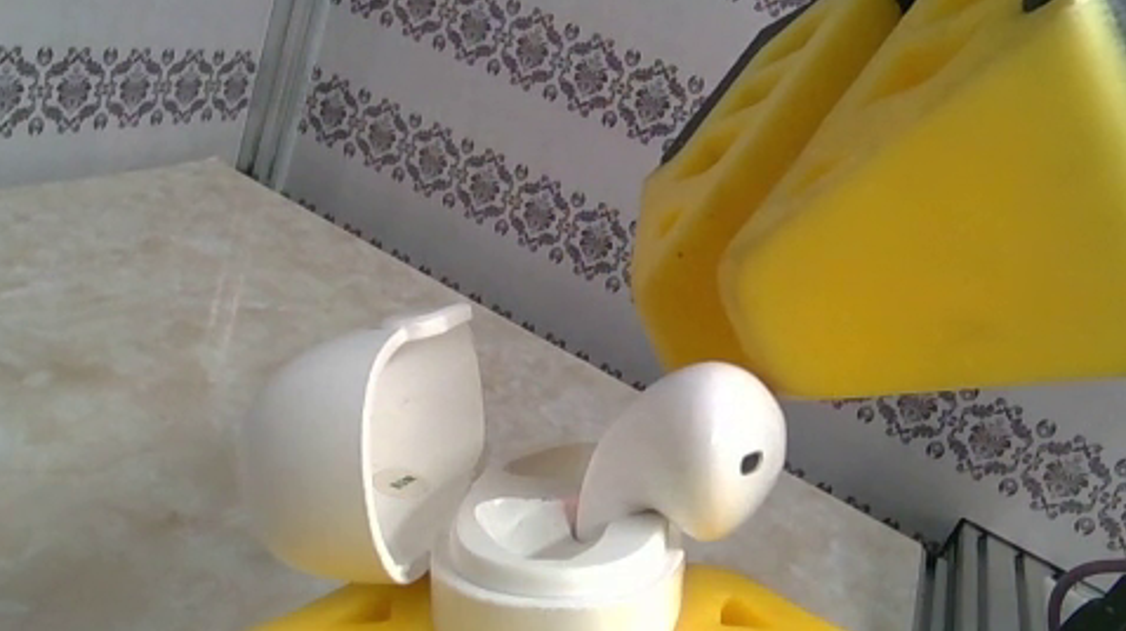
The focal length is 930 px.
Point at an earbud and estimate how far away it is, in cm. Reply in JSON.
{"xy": [693, 453], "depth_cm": 7.7}
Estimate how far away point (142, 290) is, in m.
0.631
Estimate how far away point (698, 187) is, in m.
0.112
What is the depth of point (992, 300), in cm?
7.9
